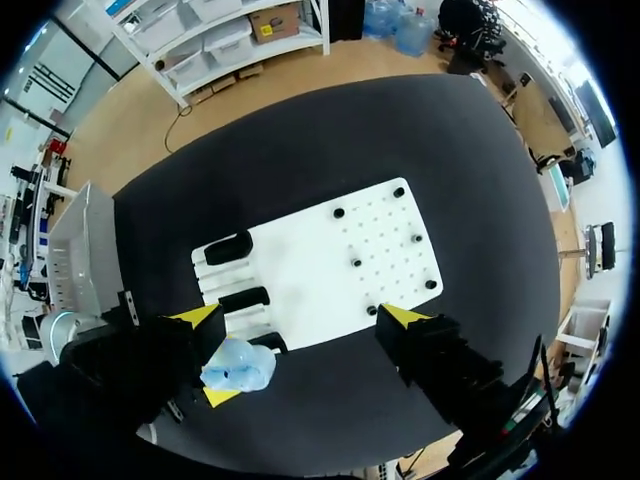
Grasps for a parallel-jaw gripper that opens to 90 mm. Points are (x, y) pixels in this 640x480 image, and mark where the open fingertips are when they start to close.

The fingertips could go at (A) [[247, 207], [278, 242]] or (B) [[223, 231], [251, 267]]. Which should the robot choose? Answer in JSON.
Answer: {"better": "B", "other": "slips"}

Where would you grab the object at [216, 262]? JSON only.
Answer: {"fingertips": [[228, 231], [240, 269]]}

